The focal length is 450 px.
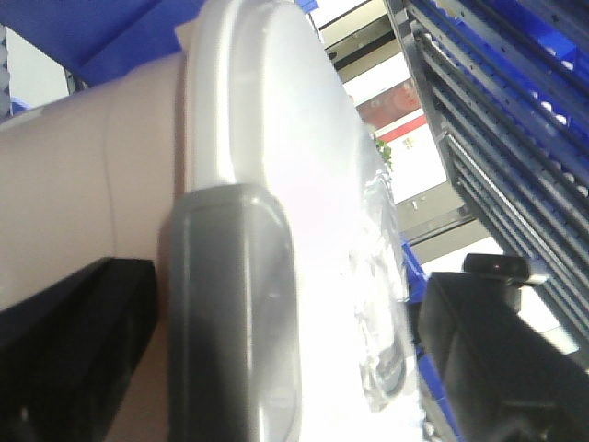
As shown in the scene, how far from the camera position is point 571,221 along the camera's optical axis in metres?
1.009

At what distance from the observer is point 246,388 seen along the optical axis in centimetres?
8.6

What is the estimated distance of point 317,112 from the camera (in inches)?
6.27

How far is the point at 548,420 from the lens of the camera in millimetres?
67

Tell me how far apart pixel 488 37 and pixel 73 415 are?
2.870 ft

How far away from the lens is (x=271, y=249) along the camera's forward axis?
103 mm

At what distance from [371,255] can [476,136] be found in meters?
1.106

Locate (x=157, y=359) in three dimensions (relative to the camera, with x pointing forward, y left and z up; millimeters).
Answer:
(113, 31, -39)

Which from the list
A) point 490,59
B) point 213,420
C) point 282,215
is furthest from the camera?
point 490,59

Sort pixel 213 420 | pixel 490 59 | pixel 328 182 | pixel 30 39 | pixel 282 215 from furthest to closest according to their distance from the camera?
pixel 490 59 > pixel 30 39 > pixel 328 182 > pixel 282 215 > pixel 213 420

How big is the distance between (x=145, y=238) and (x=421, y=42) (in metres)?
1.040

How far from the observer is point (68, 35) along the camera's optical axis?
392 millimetres

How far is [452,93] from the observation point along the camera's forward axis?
46.98 inches

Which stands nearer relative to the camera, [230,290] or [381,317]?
[230,290]

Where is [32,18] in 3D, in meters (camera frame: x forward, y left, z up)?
(0.371, 0.203, 0.147)

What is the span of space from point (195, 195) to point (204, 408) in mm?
43

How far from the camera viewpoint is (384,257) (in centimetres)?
19.9

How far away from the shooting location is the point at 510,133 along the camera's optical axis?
3.300 feet

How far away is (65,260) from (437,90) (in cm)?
119.6

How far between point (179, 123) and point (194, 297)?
5.2cm

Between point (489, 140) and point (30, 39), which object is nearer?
point (30, 39)

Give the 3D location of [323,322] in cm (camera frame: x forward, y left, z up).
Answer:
(12.9, -1.1, -3.4)
